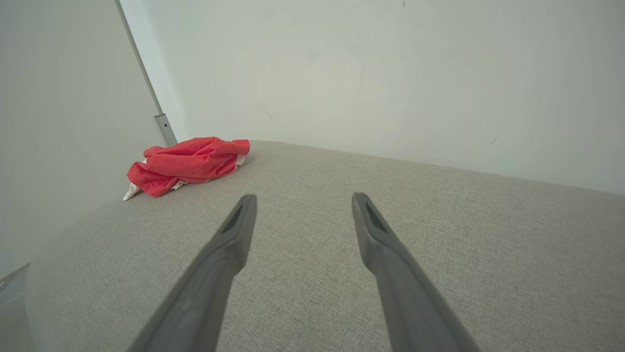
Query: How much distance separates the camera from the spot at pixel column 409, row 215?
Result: 26.0 centimetres.
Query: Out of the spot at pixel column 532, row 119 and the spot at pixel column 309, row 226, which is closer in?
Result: The spot at pixel column 309, row 226.
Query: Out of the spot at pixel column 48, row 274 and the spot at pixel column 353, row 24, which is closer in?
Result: The spot at pixel column 48, row 274.
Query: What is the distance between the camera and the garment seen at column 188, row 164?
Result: 37.8 centimetres.
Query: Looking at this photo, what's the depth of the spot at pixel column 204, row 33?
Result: 73.8 centimetres.
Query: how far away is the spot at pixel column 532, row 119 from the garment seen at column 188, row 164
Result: 58.1 centimetres.
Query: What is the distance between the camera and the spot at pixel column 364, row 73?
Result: 52.5 centimetres.
